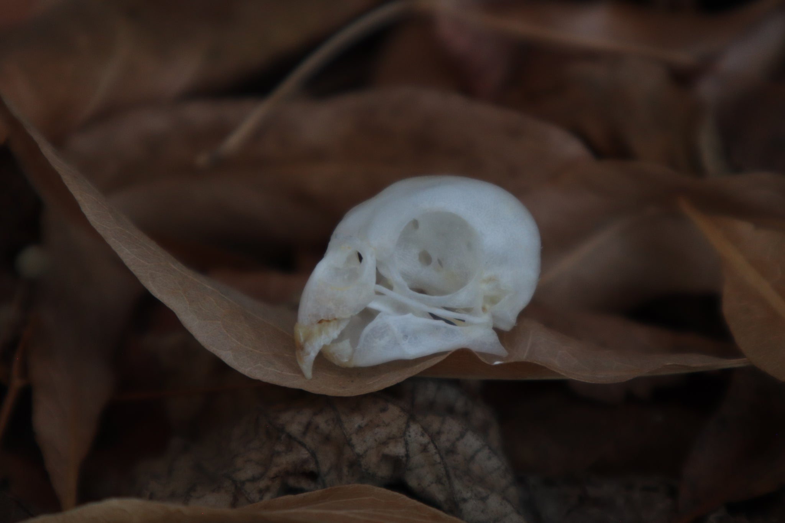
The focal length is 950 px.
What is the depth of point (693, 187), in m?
0.134
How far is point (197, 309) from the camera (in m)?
0.109
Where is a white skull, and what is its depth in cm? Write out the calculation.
Location: (419, 274)
Opposite edges: (294, 331), (532, 220)
Size in pixels = sqrt((532 - 294)**2 + (331 - 220)**2) = 263 px
Actual size ~ 3.0 cm
Distance = focal length * actual size / size in pixels = 950 * 3.0 / 263 = 10.8 cm
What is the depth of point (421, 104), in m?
0.154
